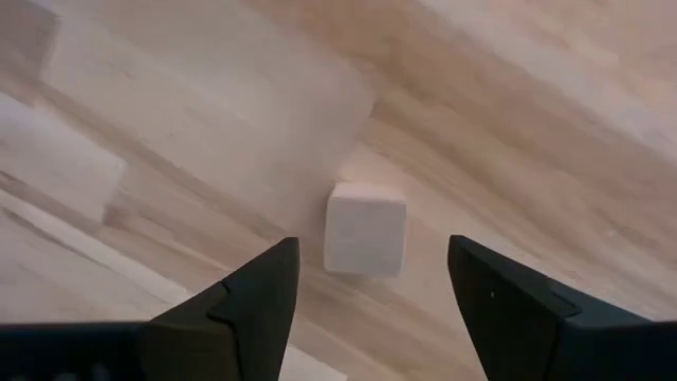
Taking depth into account, pixel (6, 183) and the tan cube seen at (364, 229) are 17.5 centimetres apart.
In this image, the depth of pixel (414, 84) is roughly 14.5 centimetres.
The tan cube seen at (364, 229) lies at roughly 12.5 centimetres from the camera.
The depth of pixel (6, 183) is 16.3 centimetres.
Depth-wise, of pixel (285, 58) and pixel (520, 320), the nearer is pixel (520, 320).
Of pixel (514, 355) and pixel (304, 82), the one farther from the camera is pixel (304, 82).
Pixel (115, 229) sits 16.5 centimetres from the camera.
Pixel (514, 355) and pixel (285, 58) sit about 13.2 centimetres from each other.
